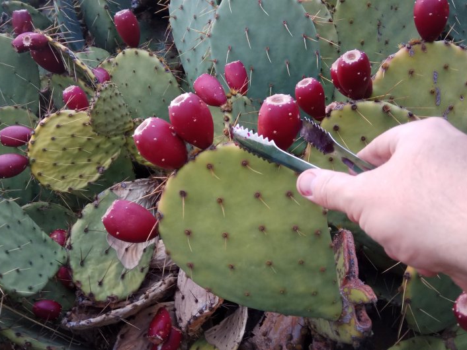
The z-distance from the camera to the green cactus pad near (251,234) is 0.662 m.
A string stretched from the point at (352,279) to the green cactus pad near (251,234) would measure 0.154 m.
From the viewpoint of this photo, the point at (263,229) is 0.657 m away.
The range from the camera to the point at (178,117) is 0.584 m.
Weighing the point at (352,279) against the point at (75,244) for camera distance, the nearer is the point at (352,279).
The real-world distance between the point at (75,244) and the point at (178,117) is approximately 0.367 m.
